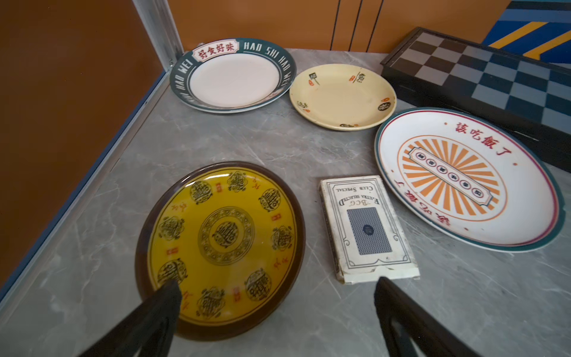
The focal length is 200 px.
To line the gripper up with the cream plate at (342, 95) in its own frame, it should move 9.9 cm to the right and 5.1 cm up.
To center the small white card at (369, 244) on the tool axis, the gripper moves 7.7 cm to the right and 3.9 cm down.
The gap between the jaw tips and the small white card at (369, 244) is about 10.9 cm.
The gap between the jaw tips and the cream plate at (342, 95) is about 29.4 cm.
